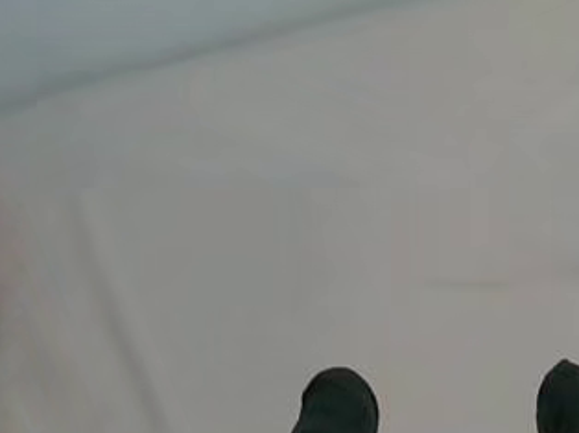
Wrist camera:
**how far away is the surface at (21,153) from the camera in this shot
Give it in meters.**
The camera is 0.86 meters from the surface at (21,153).

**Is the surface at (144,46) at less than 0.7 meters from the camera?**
No.

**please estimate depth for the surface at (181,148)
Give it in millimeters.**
The surface at (181,148) sits about 806 millimeters away.

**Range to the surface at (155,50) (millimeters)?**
About 935 millimeters from the camera.

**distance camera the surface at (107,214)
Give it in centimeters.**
I'd say 74 centimeters.

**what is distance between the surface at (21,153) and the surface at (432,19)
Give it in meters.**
They're about 0.48 meters apart.

